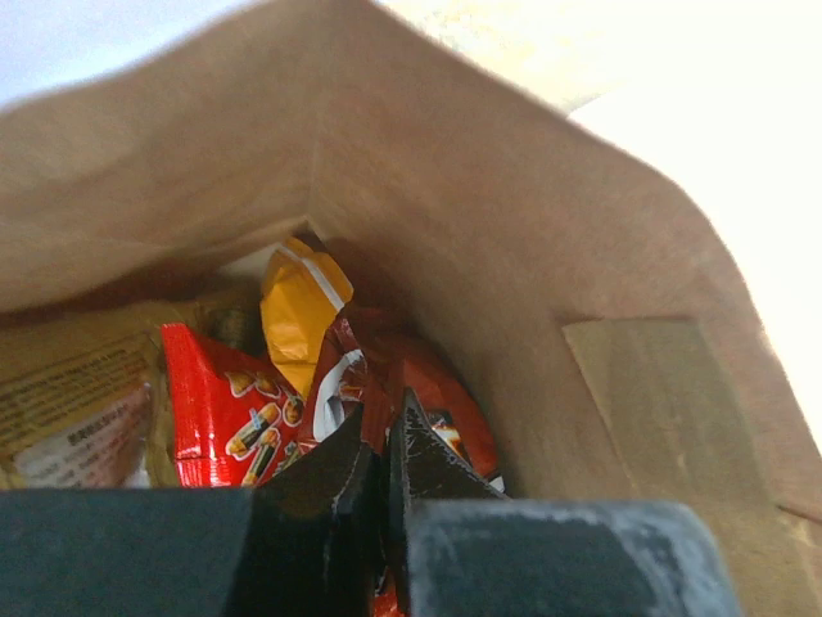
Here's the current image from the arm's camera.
Determine whether the gripper is lined up with the small yellow packet to a tolerance of 50 mm.
Yes
Tell me whether the bag at column 303, row 115 sits left of the fingers.
Yes
Report the distance the small yellow packet lies ahead of the fingertips along the gripper's heading. Measure in mm.
The small yellow packet: 54 mm.
the depth at the bag at column 303, row 115, in mm?
That's 100 mm.
